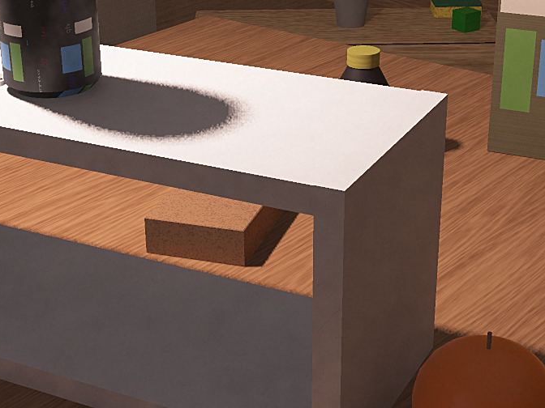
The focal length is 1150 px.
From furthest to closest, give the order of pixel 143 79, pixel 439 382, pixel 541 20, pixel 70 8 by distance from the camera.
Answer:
pixel 541 20
pixel 143 79
pixel 70 8
pixel 439 382

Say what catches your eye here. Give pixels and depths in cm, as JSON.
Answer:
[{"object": "box", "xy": [208, 227], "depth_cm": 90.3}]

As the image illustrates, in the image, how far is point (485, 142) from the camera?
1.143 m

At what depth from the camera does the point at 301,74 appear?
758 millimetres

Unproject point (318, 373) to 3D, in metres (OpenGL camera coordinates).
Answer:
(0.026, -0.095, -0.639)

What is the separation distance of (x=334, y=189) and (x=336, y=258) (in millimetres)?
39

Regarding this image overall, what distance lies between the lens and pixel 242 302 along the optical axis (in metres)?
0.821

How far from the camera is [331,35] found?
7.402 ft

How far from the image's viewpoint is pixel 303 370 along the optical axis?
0.740 metres

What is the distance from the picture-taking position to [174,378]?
732 millimetres

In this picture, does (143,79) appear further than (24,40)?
Yes

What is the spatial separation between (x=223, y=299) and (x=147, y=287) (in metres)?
0.059

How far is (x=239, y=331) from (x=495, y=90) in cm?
43.5

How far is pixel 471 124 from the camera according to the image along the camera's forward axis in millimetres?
1191

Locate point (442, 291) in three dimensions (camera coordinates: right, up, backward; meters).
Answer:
(0.129, -0.066, -0.870)

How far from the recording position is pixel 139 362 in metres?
0.750

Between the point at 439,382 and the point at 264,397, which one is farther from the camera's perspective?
the point at 264,397

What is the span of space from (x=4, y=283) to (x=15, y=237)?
3.06 inches
